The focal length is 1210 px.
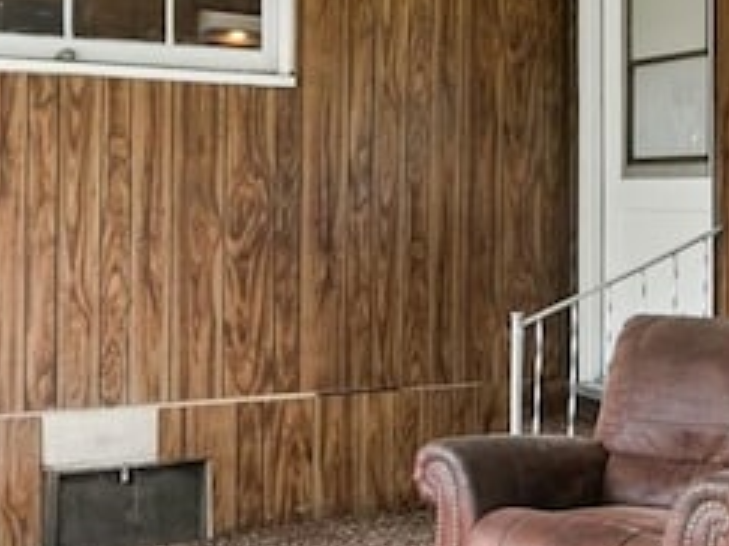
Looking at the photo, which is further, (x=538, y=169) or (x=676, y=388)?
(x=538, y=169)

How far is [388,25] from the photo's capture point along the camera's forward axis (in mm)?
5047

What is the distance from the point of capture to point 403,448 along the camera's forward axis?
5157mm

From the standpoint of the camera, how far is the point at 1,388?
4645 mm

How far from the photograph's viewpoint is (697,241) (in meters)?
4.31

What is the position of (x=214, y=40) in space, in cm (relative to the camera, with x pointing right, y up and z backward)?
(-58, 92, -487)

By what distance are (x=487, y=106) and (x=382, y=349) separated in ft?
3.72

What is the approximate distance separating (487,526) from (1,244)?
91.0 inches

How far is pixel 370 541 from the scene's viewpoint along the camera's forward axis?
470 centimetres

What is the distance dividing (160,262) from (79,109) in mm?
644

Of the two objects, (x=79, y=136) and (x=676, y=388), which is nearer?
(x=676, y=388)

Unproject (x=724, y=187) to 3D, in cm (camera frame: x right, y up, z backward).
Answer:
(130, 31, -424)

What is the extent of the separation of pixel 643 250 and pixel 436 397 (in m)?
1.07

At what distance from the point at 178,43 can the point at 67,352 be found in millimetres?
1244

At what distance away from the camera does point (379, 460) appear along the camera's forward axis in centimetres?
513

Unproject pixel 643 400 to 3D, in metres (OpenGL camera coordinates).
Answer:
(0.83, -0.38, -3.55)

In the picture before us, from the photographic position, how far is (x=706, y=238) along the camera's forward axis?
14.1ft

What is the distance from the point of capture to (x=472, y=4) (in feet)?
16.9

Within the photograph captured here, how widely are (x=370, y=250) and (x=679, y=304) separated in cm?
129

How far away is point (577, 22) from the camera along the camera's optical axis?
5231 millimetres
